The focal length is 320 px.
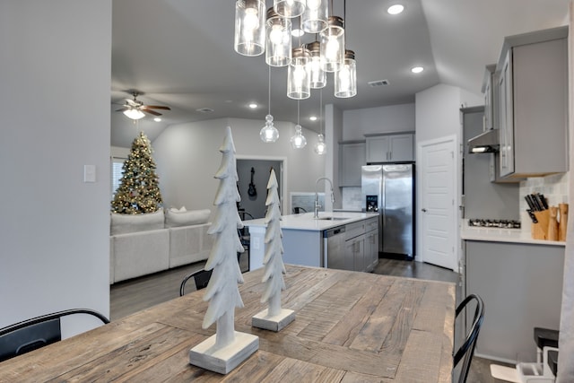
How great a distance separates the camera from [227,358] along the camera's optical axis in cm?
80

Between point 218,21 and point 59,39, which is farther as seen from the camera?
point 218,21

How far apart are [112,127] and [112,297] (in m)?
5.26

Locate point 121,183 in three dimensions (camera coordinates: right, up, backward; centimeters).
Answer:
(-333, 16, -645)

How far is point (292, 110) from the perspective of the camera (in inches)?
282

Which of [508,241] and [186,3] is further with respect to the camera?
[186,3]

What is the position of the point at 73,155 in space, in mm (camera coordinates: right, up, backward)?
(-1470, 248, -2215)

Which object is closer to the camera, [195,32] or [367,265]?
[195,32]

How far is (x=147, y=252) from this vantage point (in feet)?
14.8

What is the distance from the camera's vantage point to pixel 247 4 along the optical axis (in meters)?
1.51

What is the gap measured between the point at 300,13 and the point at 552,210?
6.93ft

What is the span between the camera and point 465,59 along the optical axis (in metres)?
3.93

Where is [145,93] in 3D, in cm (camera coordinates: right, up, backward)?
(-261, 181, -593)

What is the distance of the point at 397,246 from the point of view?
19.3 ft

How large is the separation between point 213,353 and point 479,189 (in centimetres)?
376

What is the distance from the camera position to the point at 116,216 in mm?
4273

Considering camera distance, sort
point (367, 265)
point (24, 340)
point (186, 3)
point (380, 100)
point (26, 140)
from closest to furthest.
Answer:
point (24, 340)
point (26, 140)
point (186, 3)
point (367, 265)
point (380, 100)

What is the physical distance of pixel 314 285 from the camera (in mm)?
1577

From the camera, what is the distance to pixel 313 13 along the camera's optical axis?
4.91 ft

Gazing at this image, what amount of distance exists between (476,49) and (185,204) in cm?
686

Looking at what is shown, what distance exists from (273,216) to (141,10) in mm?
3138

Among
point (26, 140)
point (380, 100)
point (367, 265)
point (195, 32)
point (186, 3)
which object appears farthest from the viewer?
point (380, 100)

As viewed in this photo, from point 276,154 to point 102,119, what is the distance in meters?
5.75
